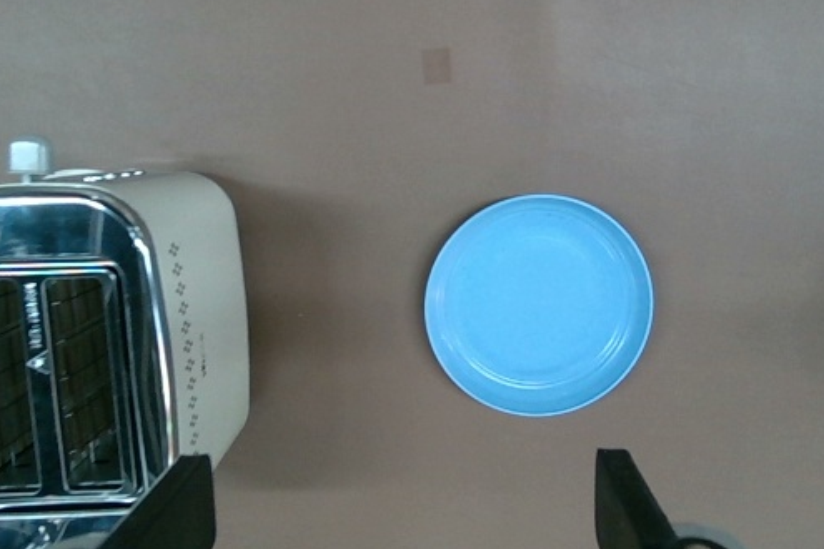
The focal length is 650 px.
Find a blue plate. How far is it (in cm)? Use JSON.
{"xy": [538, 288], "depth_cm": 57.3}
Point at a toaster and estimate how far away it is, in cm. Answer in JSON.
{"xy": [80, 320], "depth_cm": 41.2}
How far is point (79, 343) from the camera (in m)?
0.411
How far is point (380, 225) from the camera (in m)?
0.569
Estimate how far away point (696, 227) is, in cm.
57.4
